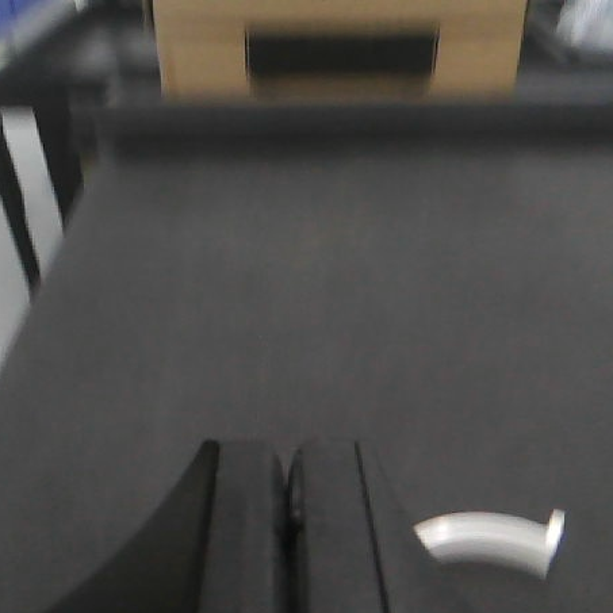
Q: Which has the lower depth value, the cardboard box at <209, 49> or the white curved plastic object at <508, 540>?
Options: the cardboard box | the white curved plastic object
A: the white curved plastic object
